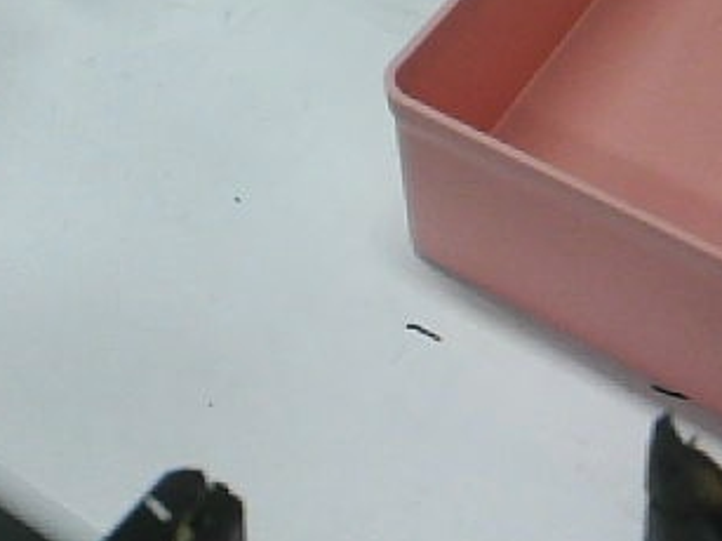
<question>Estimate the camera's range to point column 186, row 401. Answer in inches.</question>
<answer>18 inches</answer>
<question>Please identify which of point column 377, row 81 and point column 41, row 419 is nearest the camera.</question>
<answer>point column 41, row 419</answer>
<question>Camera distance of point column 466, row 83? Answer in inches.</question>
<answer>18 inches</answer>
<question>Compute the depth of point column 48, row 368 in camera coordinates. Answer in inches.</question>
<answer>18 inches</answer>
